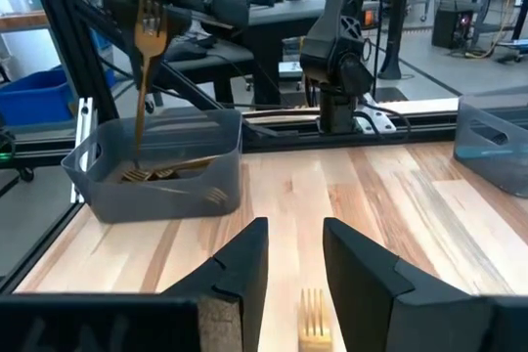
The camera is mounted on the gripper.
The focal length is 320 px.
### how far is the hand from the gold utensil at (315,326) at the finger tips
178mm.

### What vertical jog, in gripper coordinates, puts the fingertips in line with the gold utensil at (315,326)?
145mm down.

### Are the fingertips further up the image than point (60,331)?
Yes.

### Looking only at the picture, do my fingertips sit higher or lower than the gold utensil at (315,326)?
Higher.

